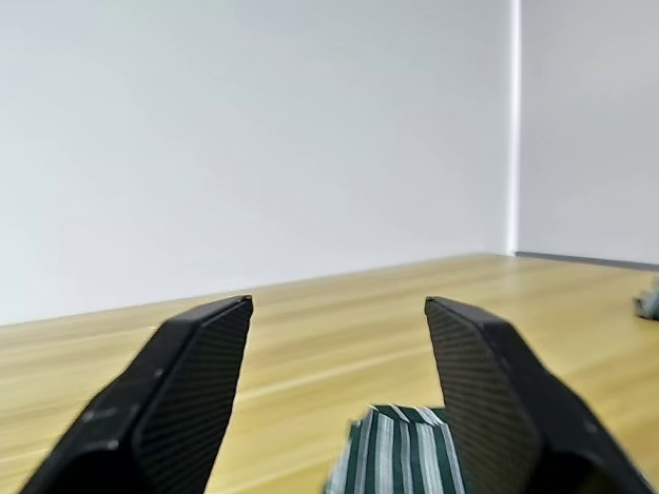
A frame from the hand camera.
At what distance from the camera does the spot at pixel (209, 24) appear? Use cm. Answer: ~62.9 cm
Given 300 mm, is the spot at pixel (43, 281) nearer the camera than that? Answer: no
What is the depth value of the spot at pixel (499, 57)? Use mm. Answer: ~836 mm
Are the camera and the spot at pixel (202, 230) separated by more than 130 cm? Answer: no
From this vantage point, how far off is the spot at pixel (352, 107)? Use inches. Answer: ~28.5 in
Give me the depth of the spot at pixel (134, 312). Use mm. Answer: ~601 mm
